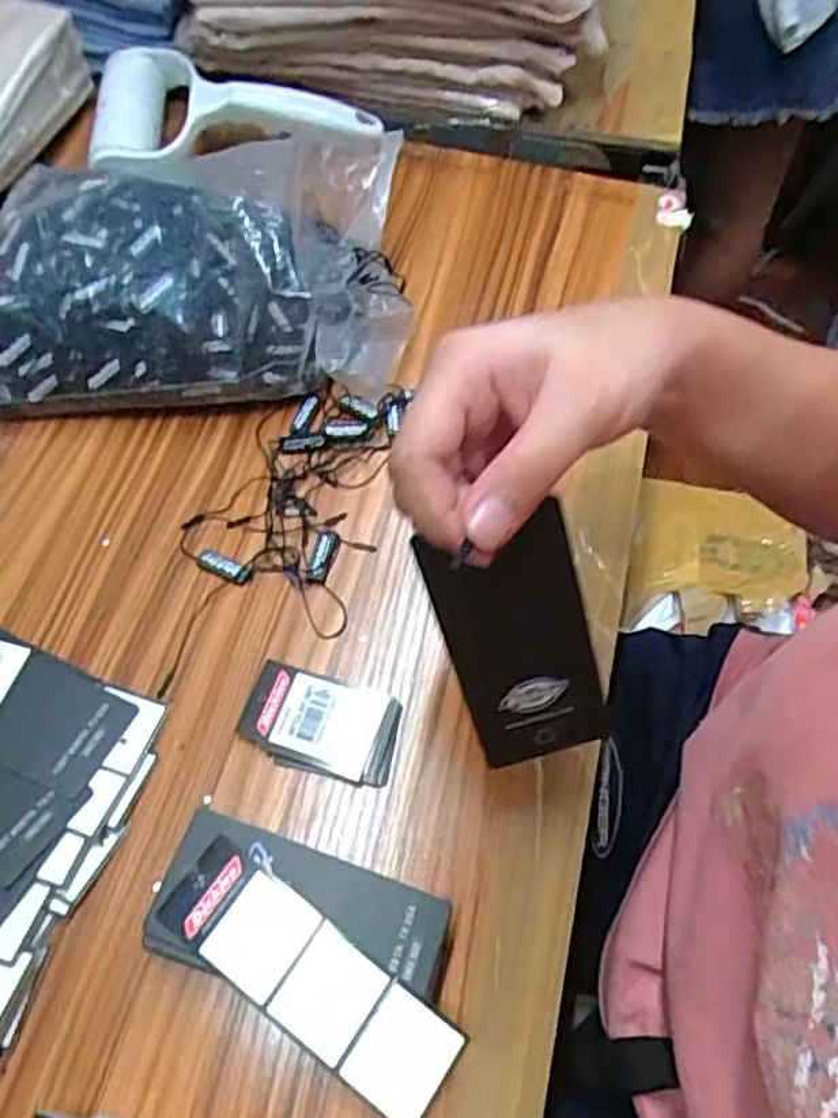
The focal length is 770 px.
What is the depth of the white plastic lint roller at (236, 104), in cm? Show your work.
Endpoints: (88, 149), (384, 128)
True size ≈ 19.6 cm
Apparent size = √((384 − 88)² + (149 − 128)²) = 297 px
Depth = focal length × true size / apparent size = 770 × 19.6 / 297 = 50.8 cm
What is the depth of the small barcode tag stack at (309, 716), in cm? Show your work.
Endpoints: (244, 705), (394, 749)
True size ≈ 7.2 cm
Apparent size = √((394 − 244)² + (749 − 705)²) = 156 px
Depth = focal length × true size / apparent size = 770 × 7.2 / 156 = 35.5 cm
